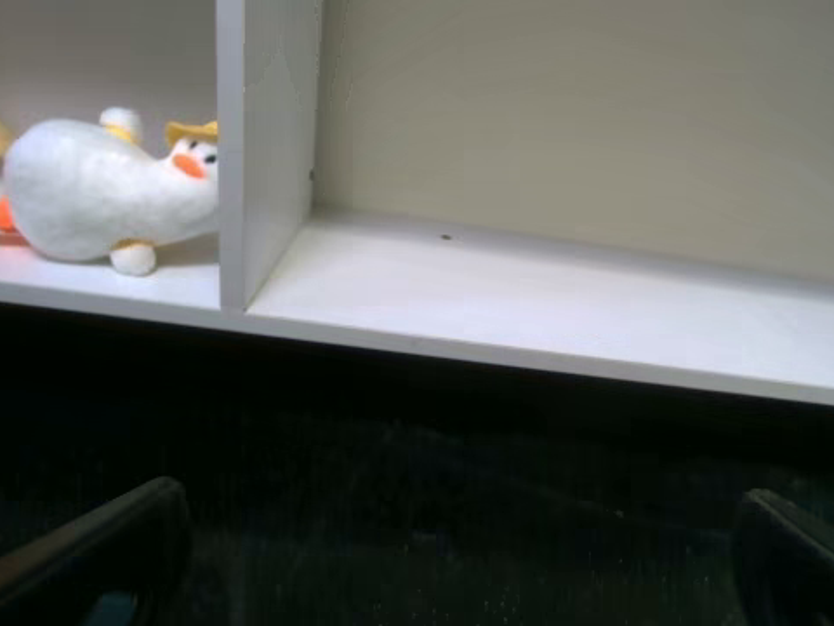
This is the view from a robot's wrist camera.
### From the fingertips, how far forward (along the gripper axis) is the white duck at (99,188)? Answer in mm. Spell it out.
Two hundred ten millimetres

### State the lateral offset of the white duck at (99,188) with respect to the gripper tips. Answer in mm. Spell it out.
One hundred ninety millimetres to the left

